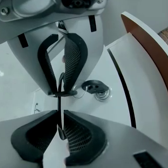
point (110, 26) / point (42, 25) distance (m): 0.541
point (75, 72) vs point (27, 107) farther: point (27, 107)
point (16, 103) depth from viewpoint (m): 0.418
